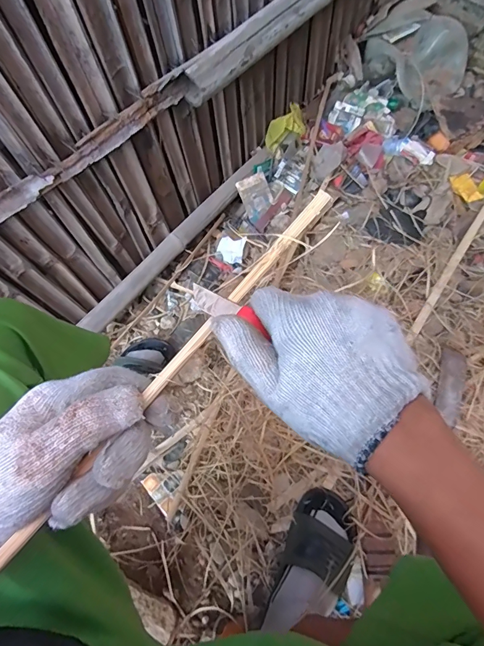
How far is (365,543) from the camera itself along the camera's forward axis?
66.4 cm

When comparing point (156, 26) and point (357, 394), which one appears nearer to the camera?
point (357, 394)

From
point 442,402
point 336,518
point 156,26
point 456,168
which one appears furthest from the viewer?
point 456,168

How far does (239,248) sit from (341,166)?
0.319 m

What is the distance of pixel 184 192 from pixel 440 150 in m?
0.630

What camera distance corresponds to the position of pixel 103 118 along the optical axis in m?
0.594

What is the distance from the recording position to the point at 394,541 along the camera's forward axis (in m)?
0.647

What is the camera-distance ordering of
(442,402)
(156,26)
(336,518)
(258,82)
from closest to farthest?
(156,26)
(336,518)
(442,402)
(258,82)

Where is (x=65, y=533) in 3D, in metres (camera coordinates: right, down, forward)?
(-0.177, 0.212, 0.391)

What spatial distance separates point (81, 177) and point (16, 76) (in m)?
0.162

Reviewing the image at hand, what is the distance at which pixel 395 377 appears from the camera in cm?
24.0

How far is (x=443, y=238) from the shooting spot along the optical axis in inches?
34.38

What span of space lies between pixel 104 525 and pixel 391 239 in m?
0.829

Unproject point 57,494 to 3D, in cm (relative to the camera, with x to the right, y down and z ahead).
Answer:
(-11.4, 10.6, 24.1)

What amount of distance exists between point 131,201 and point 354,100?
648 mm

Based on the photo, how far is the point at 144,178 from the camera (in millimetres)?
728

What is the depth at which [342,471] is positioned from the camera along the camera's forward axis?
72.6 centimetres

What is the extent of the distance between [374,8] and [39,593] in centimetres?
135.1

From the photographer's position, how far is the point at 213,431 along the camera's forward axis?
76.6 centimetres

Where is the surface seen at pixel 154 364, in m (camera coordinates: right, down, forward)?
(-0.182, 0.085, 0.809)

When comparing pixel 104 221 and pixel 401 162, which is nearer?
pixel 104 221

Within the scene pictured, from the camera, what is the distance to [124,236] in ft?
2.517

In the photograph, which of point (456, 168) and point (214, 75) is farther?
point (456, 168)
